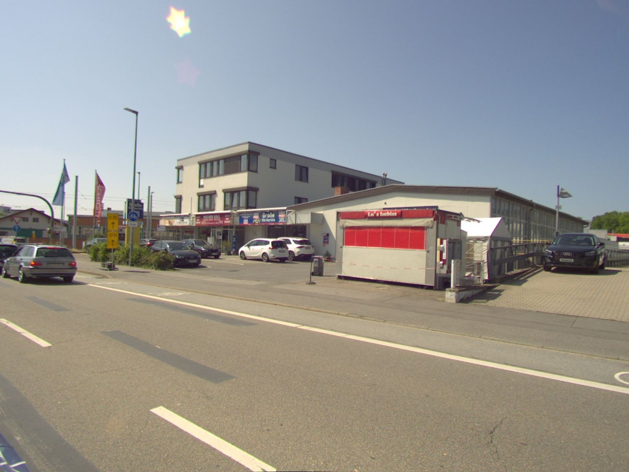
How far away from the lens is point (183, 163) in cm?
4592

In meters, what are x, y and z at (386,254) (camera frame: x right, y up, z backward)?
(2.73, -0.69, -15.08)

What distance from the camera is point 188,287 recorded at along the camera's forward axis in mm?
14655

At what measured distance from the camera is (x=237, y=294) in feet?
42.0

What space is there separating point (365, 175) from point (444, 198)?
93.8 feet

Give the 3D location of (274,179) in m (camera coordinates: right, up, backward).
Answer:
(-4.16, 5.67, -40.34)

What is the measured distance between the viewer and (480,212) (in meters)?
23.1

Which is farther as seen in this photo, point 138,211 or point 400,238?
point 138,211

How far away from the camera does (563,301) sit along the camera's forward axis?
11.0 metres

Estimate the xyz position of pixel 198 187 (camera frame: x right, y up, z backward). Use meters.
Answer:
(-13.09, 5.27, -43.56)

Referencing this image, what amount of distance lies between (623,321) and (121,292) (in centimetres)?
1372

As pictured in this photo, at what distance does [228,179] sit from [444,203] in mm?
22798

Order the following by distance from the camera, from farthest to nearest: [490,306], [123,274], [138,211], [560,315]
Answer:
1. [138,211]
2. [123,274]
3. [490,306]
4. [560,315]

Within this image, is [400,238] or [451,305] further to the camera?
[400,238]

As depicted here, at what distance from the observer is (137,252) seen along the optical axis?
2283cm

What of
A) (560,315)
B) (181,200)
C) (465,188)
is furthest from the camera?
(181,200)

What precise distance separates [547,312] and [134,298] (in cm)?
1096

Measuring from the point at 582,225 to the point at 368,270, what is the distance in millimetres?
39391

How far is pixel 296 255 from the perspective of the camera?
1159 inches

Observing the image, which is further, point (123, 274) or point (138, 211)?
point (138, 211)

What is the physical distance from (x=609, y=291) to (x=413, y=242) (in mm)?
5805

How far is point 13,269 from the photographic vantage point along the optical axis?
47.6 feet

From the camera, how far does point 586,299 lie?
10.9 meters
